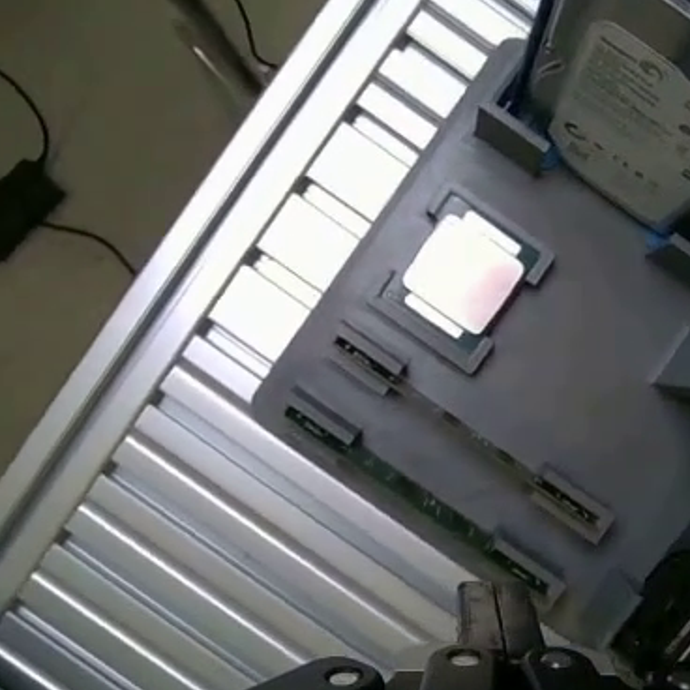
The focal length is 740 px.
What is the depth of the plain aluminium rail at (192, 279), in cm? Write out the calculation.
Real span ≈ 3.4 cm
Opposite edges: (156, 255), (217, 296)
Span in the image = √((217 − 156)² + (296 − 255)²) = 73 px
Distance from the camera = focal length × real span ÷ span in the image = 740 × 3.4 ÷ 73 = 34.5 cm
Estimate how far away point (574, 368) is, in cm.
33.1
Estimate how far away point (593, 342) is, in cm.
33.0
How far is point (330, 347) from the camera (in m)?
0.31
